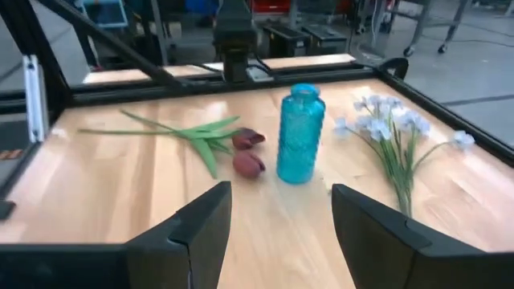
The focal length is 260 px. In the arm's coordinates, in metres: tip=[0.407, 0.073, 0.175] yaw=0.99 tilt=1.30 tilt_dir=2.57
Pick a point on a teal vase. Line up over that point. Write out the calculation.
Teal vase: at (300, 132)
Going straight down, the gripper lands: below the picture
Offset right in the picture ≈ 0.036 m
Offset up in the picture ≈ 0.185 m
Picture right, in the arm's axes = (cos(yaw), sin(yaw)) = (cos(0.99), sin(0.99)) = (0.549, 0.836)
Picture up, in the arm's axes = (-sin(yaw), cos(yaw)) = (-0.836, 0.549)
Move = offset right · picture right + offset up · picture up = 0.036 · (0.549, 0.836) + 0.185 · (-0.836, 0.549) = (-0.135, 0.132) m
Goal = tip + move = (0.407, 0.073) + (-0.135, 0.132) = (0.272, 0.205) m
Length of the move = √((-0.135)² + 0.132²) = 0.189 m
Lined up already (within 0.02 m)? 0.189 ≥ 0.02, so no
